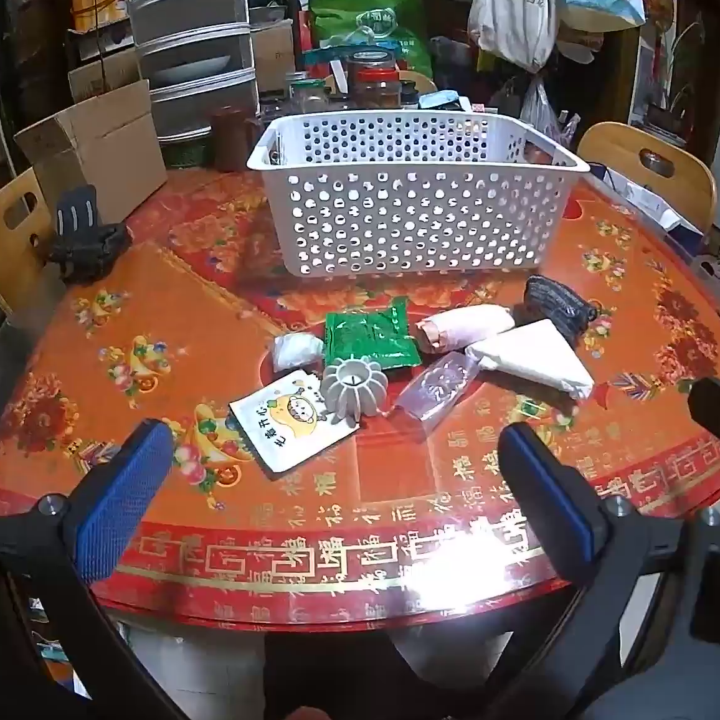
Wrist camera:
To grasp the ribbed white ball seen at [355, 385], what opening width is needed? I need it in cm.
4.2
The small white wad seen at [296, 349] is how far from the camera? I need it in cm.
27.5
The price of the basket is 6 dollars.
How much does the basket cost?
The basket costs 6 dollars.
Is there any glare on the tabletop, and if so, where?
Yes, there is a bright patch of glare near the front edge of the table, to the right of the middle.
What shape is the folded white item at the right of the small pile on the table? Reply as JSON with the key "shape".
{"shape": "triangular"}
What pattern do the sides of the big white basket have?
Rows of small holes
